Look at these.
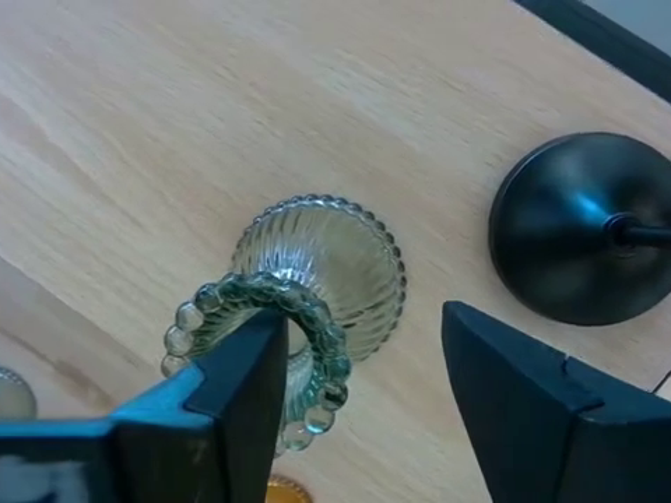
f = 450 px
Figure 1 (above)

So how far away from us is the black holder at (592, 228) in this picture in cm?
14.5

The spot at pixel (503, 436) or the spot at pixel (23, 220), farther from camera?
spot at pixel (23, 220)

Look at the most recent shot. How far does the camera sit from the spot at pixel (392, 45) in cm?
16.4

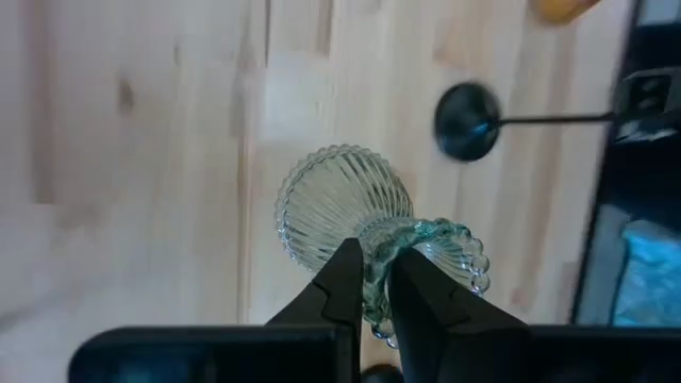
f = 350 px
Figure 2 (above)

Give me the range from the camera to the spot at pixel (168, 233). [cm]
23.3

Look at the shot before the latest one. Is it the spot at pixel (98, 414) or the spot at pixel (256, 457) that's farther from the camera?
spot at pixel (98, 414)

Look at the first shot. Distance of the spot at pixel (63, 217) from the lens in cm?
18.9

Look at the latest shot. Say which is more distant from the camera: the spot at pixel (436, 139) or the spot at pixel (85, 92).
spot at pixel (436, 139)

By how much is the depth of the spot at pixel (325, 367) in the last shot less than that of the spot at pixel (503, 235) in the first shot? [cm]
12.4

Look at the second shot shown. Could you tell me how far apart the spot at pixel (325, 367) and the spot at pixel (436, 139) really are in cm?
28.0

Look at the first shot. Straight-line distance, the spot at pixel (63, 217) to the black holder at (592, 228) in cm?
20.1

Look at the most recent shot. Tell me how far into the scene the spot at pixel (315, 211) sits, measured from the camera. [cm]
16.6

